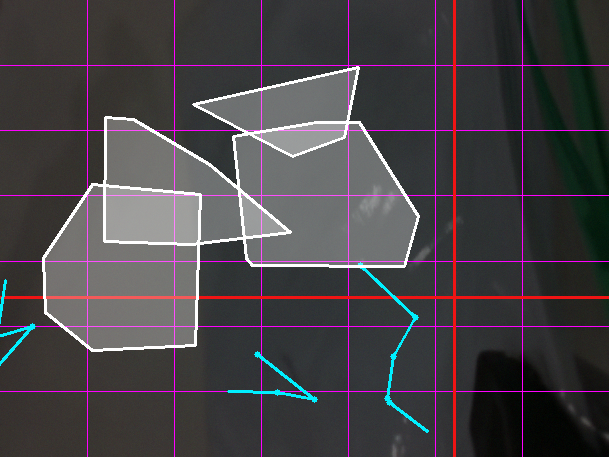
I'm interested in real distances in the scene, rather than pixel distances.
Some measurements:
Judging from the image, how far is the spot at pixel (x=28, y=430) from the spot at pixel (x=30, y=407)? The spot at pixel (x=30, y=407) lies at a distance from the spot at pixel (x=28, y=430) of about 1.6 centimeters.
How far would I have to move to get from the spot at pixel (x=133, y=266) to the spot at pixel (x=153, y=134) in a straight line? The spot at pixel (x=133, y=266) and the spot at pixel (x=153, y=134) sit about 8.5 centimeters from each other.
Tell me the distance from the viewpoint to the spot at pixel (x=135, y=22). Looking through the camera, the spot at pixel (x=135, y=22) is about 41.5 centimeters away.
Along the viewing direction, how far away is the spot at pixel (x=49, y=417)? Measured from the camera, the spot at pixel (x=49, y=417) is 39.6 centimeters away.
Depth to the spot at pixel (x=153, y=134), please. The distance from the camera to the spot at pixel (x=153, y=134) is 37.2 centimeters.
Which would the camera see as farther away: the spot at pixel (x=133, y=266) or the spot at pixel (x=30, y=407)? Comparing the spot at pixel (x=30, y=407) and the spot at pixel (x=133, y=266), the more distant object is the spot at pixel (x=30, y=407).
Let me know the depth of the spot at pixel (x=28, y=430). The spot at pixel (x=28, y=430) appears at a camera distance of 41.1 centimeters.
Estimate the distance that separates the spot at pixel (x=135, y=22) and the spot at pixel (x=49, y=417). The vector from the spot at pixel (x=135, y=22) to the spot at pixel (x=49, y=417) has a length of 28.1 centimeters.
